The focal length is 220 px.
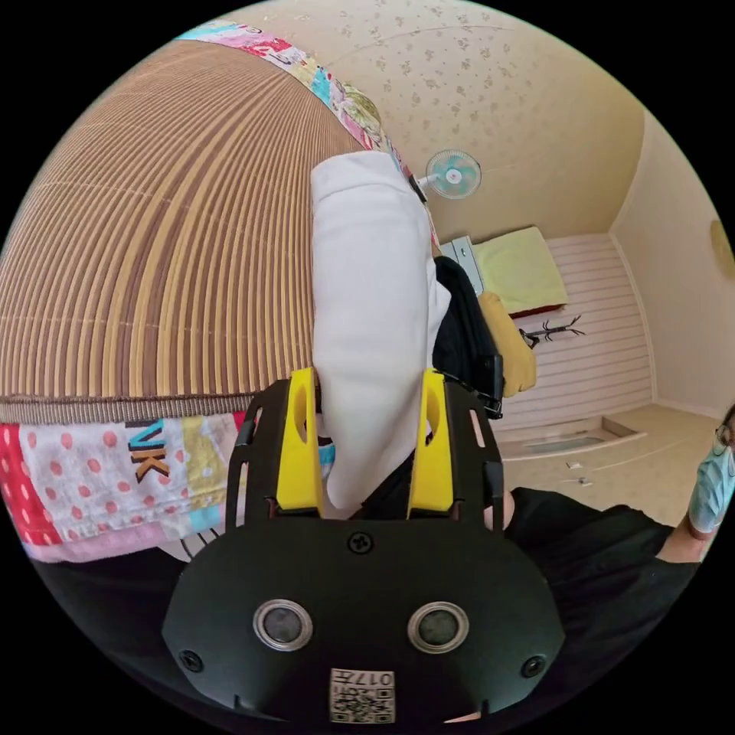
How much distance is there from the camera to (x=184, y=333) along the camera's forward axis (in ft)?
0.484

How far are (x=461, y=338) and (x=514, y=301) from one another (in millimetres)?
2694

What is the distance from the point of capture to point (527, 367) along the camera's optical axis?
0.715 metres

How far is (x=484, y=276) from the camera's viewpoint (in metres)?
2.512

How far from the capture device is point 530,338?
2.562m

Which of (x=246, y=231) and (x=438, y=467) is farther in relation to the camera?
(x=246, y=231)

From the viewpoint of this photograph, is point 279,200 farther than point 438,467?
Yes

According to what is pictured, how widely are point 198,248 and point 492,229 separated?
3341 mm

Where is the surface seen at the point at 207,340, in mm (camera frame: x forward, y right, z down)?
(165, -152, -33)

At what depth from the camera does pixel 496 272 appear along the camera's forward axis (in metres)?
2.456

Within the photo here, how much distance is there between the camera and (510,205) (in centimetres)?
176.9

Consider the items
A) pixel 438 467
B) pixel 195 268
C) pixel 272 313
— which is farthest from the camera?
pixel 272 313

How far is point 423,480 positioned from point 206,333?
0.691ft

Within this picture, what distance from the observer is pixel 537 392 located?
2.685 metres

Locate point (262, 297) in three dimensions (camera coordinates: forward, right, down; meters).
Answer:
(0.220, -0.123, -0.090)

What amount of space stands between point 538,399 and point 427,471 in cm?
363.2

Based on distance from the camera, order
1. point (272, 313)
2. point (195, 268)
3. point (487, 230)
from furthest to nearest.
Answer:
point (487, 230), point (272, 313), point (195, 268)

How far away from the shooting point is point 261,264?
0.218 meters

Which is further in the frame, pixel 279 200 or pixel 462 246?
pixel 462 246

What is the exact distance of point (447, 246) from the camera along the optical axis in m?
2.479

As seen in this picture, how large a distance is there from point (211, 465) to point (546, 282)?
11.504 feet

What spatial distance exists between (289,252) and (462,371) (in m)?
0.527

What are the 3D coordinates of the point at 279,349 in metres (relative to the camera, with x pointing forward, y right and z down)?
(0.231, -0.104, -0.030)
